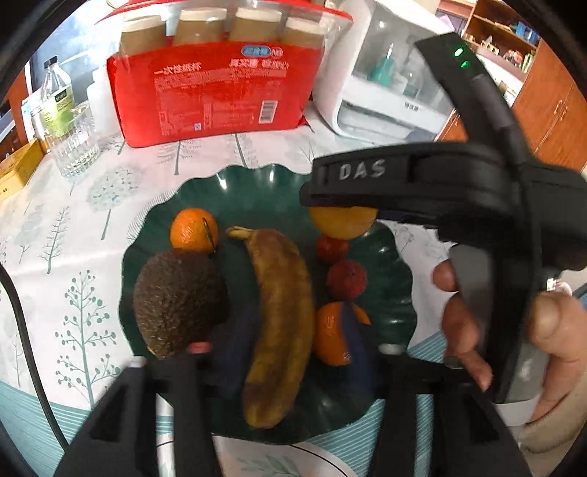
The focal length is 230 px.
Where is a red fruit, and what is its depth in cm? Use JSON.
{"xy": [347, 275], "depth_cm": 16.9}
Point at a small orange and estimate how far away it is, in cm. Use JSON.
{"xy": [194, 227], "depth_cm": 15.1}
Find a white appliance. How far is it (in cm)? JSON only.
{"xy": [400, 106], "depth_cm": 28.0}
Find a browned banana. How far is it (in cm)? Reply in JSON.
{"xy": [282, 352], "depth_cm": 11.8}
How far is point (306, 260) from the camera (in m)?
0.195
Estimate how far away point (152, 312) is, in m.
0.102
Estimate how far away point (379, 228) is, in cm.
21.1
